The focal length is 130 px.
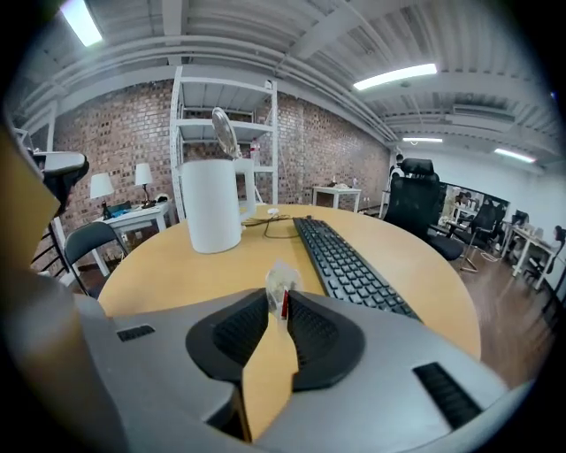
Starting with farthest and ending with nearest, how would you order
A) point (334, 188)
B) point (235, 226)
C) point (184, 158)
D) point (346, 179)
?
point (346, 179)
point (334, 188)
point (184, 158)
point (235, 226)

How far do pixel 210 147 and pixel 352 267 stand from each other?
1.909m

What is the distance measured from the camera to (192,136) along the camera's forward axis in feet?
3.810

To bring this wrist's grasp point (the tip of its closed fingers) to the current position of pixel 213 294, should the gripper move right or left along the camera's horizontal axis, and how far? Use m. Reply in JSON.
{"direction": "left", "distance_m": 0.102}

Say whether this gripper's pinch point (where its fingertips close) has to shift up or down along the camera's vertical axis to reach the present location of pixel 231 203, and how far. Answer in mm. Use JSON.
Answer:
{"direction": "up", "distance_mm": 104}

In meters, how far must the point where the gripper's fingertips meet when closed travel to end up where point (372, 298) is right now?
0.151

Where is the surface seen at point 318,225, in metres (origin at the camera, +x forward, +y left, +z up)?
(0.438, -0.130, -0.001)

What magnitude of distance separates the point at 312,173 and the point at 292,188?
21.02 inches

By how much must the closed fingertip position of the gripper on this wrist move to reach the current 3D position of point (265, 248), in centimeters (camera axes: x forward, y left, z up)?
(23.2, 3.0, -0.7)

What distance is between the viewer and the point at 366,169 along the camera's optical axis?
129.50 inches

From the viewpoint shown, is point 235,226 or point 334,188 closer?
point 235,226

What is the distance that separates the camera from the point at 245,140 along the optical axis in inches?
61.27

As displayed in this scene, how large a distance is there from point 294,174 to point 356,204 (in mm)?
1399

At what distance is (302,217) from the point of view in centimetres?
60.6

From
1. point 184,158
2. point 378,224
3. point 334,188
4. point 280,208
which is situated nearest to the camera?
point 378,224

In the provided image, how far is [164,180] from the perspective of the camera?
1275mm

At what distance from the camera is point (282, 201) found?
2226 millimetres

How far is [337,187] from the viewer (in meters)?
2.288

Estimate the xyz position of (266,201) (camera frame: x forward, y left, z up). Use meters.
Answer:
(2.082, 0.213, 0.373)

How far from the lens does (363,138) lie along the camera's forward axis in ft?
9.391

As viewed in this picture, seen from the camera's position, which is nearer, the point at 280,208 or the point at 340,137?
the point at 280,208

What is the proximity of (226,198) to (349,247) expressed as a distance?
0.315m

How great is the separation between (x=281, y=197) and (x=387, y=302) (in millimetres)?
2135

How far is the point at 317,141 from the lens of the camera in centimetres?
219.6

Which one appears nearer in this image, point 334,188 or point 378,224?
point 378,224

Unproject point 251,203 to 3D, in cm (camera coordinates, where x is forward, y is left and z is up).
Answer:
(38.7, 8.4, 6.5)

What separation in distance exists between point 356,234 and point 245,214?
0.369 meters
